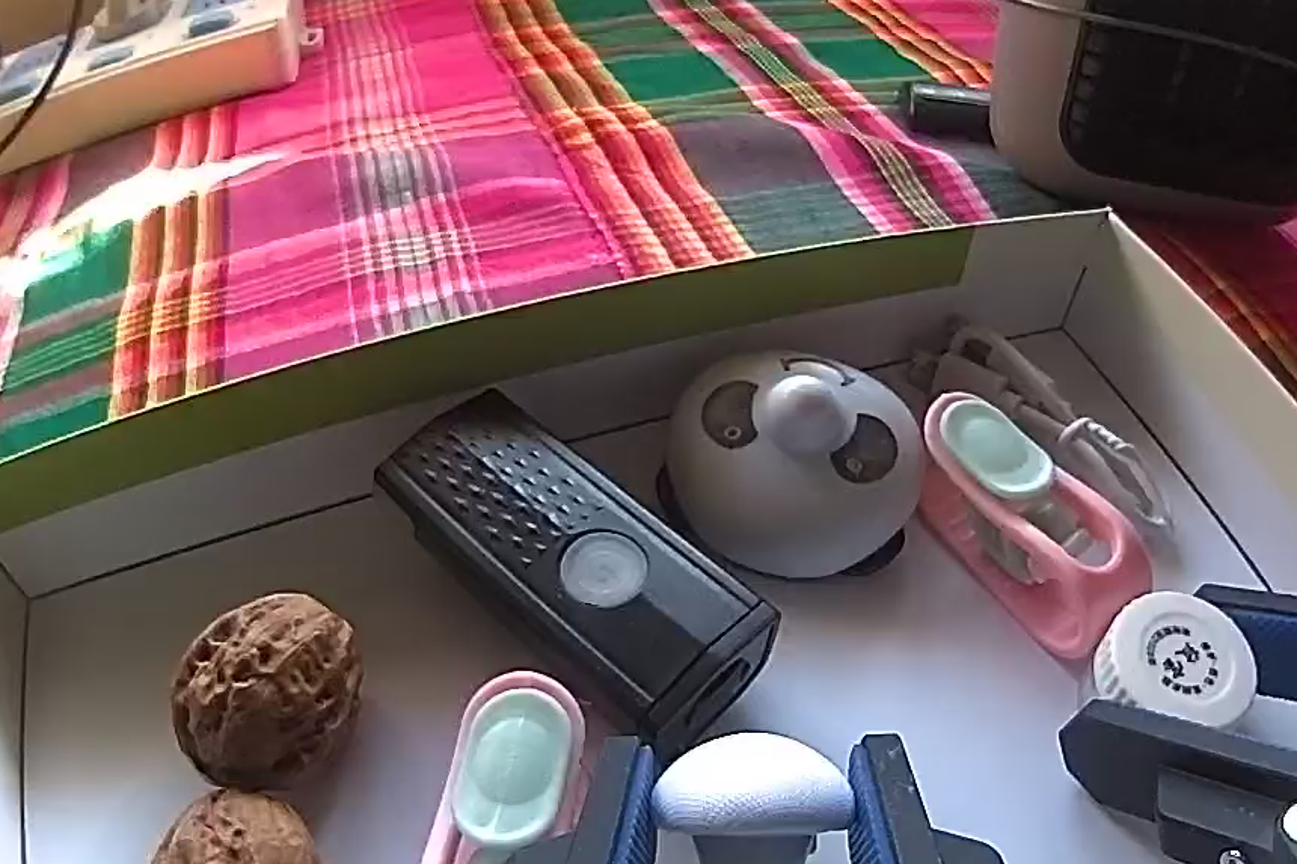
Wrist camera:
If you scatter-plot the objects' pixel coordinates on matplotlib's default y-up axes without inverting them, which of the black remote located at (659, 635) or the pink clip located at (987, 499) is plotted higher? the black remote
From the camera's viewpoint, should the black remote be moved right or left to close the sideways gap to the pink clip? right
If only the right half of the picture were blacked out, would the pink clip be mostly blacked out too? yes
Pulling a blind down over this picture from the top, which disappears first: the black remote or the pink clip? the pink clip
